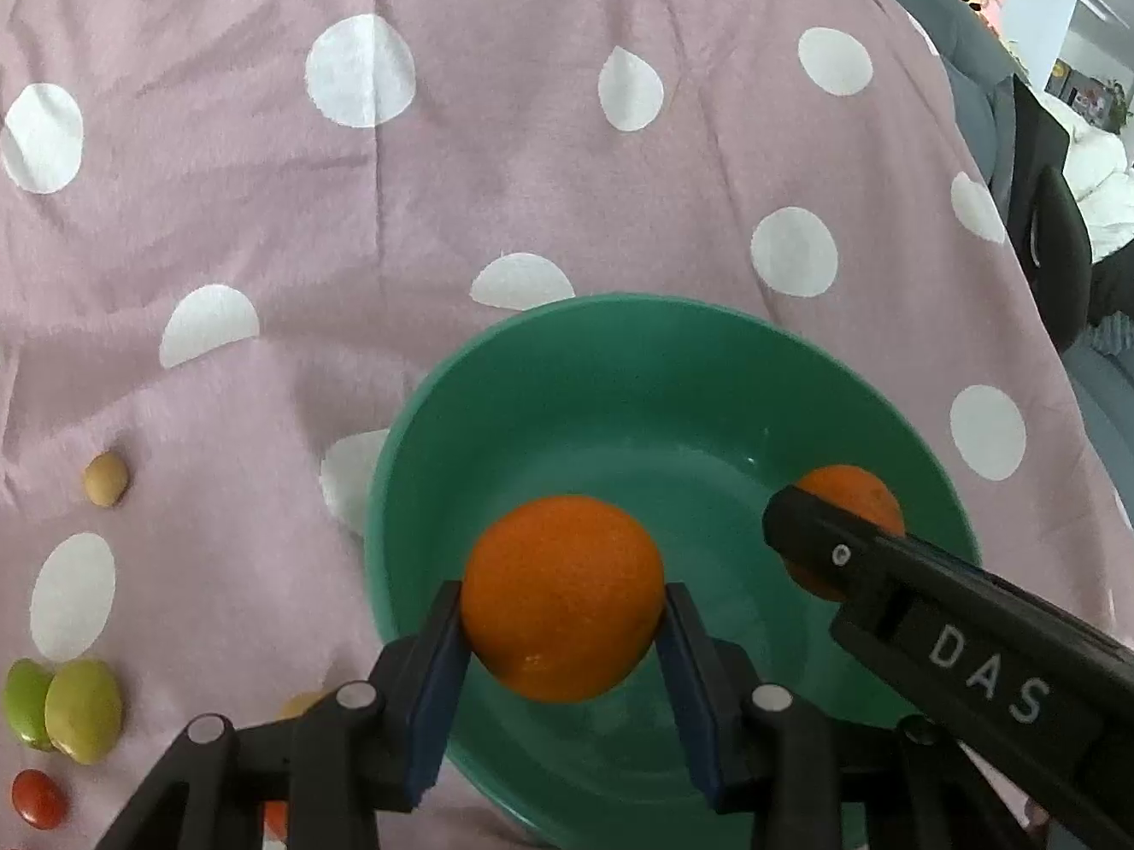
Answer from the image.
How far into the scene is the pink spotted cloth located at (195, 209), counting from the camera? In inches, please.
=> 9in.
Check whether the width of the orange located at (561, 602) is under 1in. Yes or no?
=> No.
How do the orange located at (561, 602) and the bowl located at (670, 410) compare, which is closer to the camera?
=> It's the orange.
